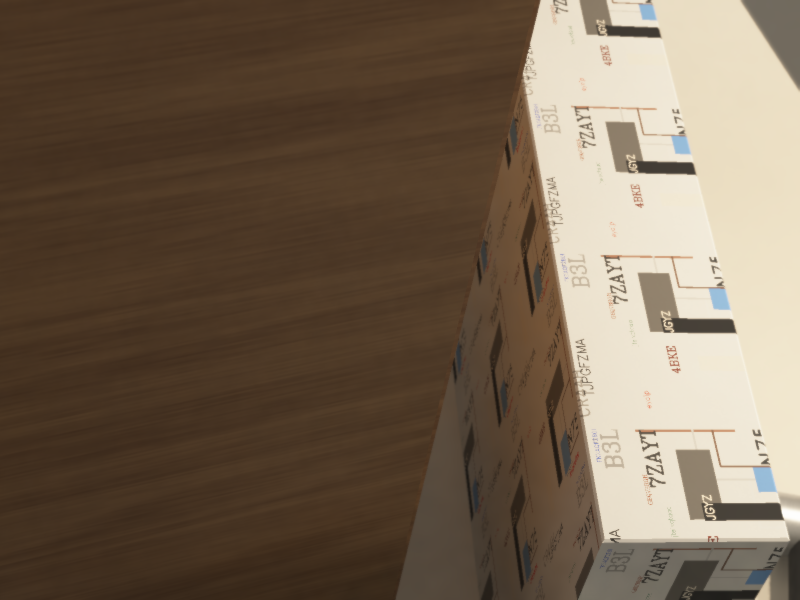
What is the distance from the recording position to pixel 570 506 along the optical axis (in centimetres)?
53.5

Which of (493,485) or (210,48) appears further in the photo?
(493,485)

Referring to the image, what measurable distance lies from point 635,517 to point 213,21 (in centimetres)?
24.4

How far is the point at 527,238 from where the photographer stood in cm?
60.5

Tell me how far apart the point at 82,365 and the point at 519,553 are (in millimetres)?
262

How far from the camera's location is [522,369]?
0.61 meters

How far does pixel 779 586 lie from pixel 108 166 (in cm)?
45.7

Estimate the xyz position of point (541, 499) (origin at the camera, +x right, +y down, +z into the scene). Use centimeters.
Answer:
(5.0, 7.0, 57.7)

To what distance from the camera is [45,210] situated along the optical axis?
34.6 centimetres

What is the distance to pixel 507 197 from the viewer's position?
64.1 centimetres

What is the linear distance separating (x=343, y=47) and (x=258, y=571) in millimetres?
217

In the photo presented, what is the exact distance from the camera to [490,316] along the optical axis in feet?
2.21

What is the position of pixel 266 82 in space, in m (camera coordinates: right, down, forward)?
(-0.028, -0.045, 0.338)

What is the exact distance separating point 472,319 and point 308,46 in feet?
1.26

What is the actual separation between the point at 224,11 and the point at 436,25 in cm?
4.8

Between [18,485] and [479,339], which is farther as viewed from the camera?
[479,339]

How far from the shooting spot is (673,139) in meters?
0.61

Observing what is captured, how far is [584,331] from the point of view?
54.5 cm

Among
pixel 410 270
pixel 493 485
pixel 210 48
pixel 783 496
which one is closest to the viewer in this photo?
pixel 210 48

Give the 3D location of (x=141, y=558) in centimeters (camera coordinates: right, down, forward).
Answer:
(-7.5, 7.5, 47.4)

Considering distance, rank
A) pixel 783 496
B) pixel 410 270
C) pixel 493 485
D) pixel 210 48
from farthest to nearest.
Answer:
pixel 783 496
pixel 493 485
pixel 410 270
pixel 210 48

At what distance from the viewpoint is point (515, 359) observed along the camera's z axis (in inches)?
24.52

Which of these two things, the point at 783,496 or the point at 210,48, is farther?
the point at 783,496
